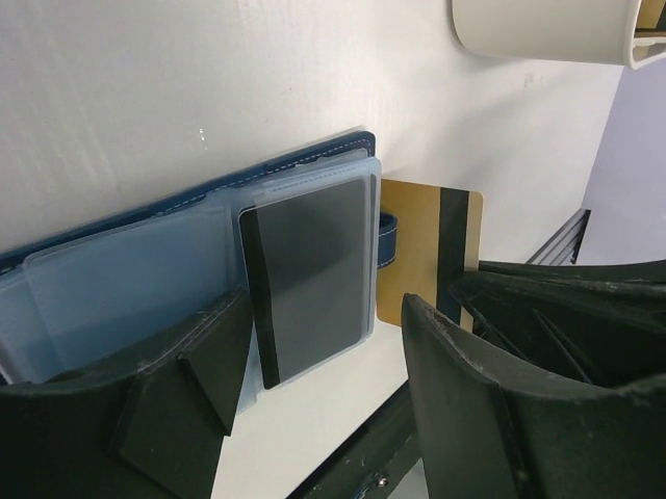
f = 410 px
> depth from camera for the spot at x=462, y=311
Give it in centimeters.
Somewhere near 20.0 cm.
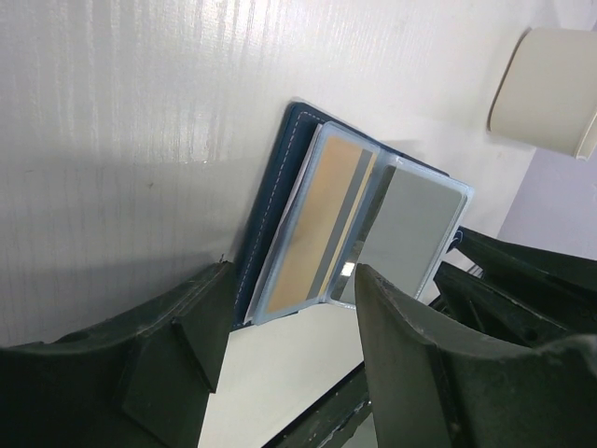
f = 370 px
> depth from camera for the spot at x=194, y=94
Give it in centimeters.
Somewhere near 10.9 cm.
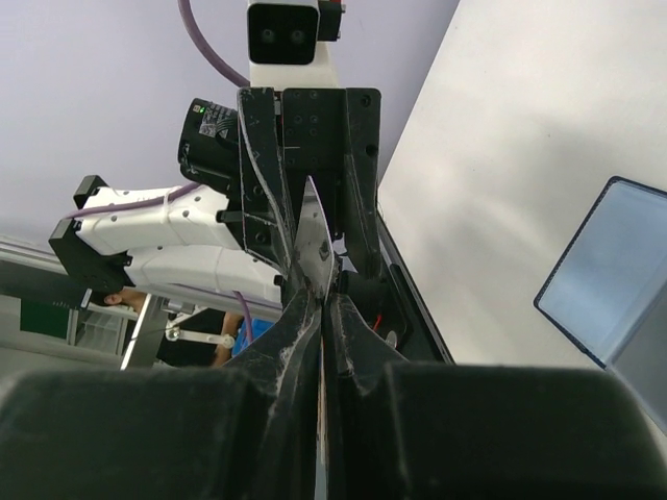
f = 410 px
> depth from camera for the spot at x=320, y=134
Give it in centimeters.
Somewhere near 25.8 cm.
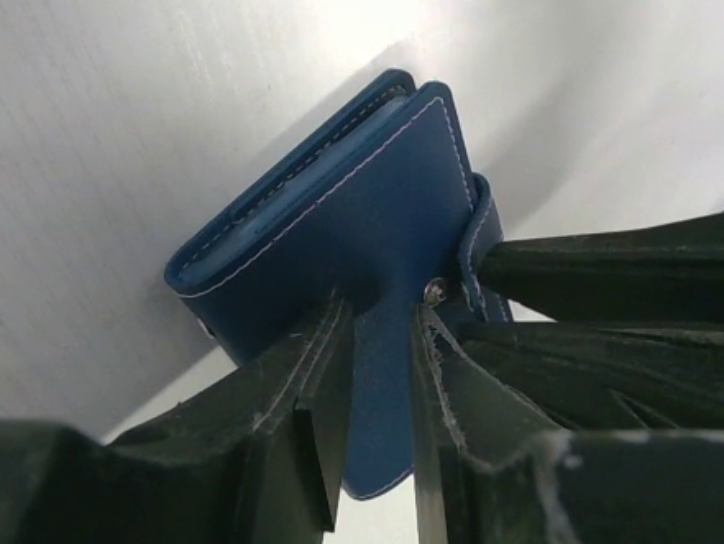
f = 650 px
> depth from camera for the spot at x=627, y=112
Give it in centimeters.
Somewhere near 25.7 cm.
